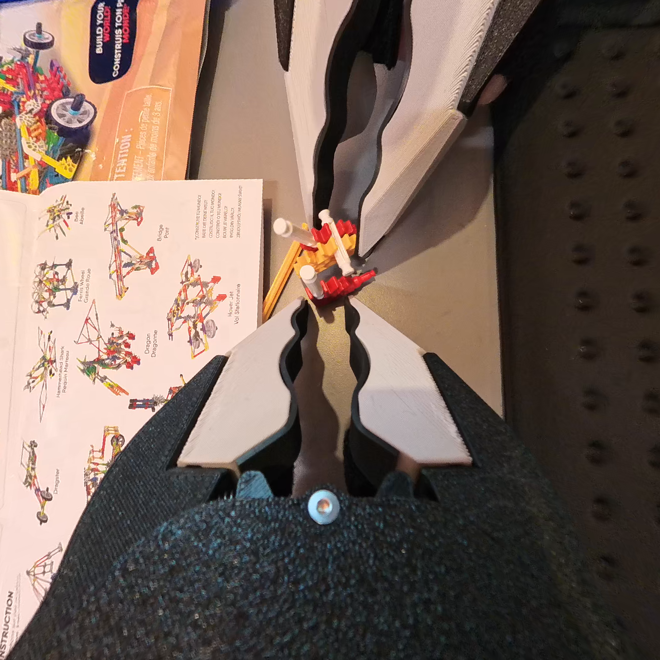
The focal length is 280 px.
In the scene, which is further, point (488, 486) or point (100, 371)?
point (100, 371)

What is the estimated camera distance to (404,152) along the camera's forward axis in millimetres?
100

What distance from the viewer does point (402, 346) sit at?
0.099 metres

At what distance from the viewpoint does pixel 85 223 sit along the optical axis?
15.3cm

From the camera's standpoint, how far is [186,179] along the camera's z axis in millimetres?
164

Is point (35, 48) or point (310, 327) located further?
point (35, 48)

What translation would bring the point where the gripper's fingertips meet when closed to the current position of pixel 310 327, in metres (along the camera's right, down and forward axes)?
(-0.011, 0.014, 0.002)

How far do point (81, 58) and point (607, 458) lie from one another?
1.196 ft

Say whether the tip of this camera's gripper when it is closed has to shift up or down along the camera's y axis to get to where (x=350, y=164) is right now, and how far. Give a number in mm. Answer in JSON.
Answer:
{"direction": "up", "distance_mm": 82}

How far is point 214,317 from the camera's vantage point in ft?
0.470

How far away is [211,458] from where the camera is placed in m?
0.063

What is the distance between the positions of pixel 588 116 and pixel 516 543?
0.191m

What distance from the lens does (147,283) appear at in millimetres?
147

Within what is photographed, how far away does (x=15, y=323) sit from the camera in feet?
0.513

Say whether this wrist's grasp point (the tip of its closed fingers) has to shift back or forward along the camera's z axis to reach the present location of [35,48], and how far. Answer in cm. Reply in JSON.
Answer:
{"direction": "forward", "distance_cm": 3.5}

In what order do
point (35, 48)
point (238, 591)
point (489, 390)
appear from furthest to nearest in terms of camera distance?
point (35, 48) > point (489, 390) > point (238, 591)

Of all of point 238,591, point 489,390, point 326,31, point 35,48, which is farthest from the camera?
point 35,48

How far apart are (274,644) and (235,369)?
63mm

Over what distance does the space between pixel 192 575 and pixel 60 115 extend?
0.892 ft

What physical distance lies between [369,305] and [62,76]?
252 mm

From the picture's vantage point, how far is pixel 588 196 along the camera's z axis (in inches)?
5.13

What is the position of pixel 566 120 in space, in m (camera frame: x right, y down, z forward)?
(0.117, -0.104, 0.137)

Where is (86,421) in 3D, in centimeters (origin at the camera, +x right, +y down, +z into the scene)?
(-12.4, 4.7, 14.1)

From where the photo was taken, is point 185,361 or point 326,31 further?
point 185,361

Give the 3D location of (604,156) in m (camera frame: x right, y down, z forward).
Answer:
(0.131, -0.083, 0.132)

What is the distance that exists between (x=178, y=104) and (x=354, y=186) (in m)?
0.115

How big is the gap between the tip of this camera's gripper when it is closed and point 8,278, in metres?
0.186
